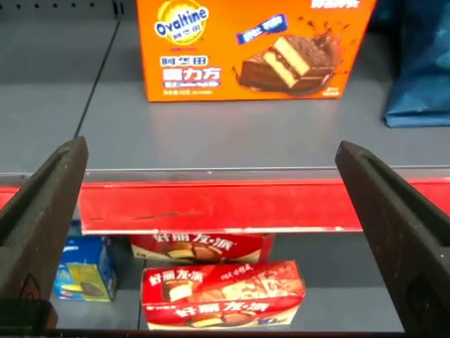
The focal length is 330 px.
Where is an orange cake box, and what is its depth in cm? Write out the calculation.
Position in the image: (253, 39)
Edge pixels: (141, 40), (362, 40)
Span in pixels = 362 − 141 = 221 px
Physical span ≈ 17.6 cm
Depth = focal length × physical span / span in pixels = 330 × 17.6 / 221 = 26.3 cm
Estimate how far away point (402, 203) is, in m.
0.09
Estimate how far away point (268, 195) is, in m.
0.23
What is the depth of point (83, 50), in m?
0.37
